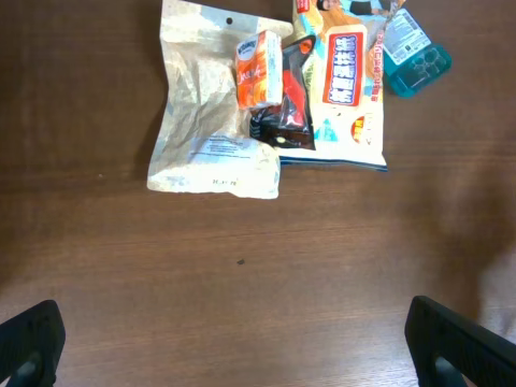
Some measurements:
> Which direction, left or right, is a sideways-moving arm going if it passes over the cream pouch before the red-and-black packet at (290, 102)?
Right
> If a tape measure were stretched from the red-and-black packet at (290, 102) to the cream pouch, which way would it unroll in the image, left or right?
Left
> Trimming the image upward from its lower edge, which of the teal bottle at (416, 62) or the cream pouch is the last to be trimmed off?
The teal bottle
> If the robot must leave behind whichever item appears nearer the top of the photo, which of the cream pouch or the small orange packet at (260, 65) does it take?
The cream pouch
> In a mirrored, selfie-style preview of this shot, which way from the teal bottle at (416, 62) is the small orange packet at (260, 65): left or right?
Right
